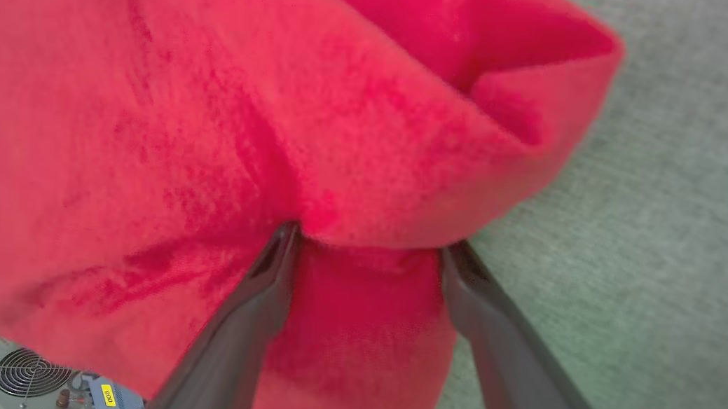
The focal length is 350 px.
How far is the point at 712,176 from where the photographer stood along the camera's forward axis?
0.063 metres

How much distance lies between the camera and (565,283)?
0.080 metres

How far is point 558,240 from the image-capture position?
80 millimetres

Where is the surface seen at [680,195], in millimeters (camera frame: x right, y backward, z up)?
(62, -65, 2)

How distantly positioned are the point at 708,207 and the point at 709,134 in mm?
14

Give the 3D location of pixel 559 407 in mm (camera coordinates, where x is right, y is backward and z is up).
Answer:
(34, -57, -35)

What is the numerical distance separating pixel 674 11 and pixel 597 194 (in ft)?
0.115

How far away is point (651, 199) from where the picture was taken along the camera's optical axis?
67 mm

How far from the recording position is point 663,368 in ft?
0.244

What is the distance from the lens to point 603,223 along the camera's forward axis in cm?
7.3

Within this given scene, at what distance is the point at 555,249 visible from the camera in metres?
0.080

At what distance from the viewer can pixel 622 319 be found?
7.4cm

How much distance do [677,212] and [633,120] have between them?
0.020 meters

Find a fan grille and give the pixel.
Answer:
[6, 390]

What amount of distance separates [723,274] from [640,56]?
1.85 inches
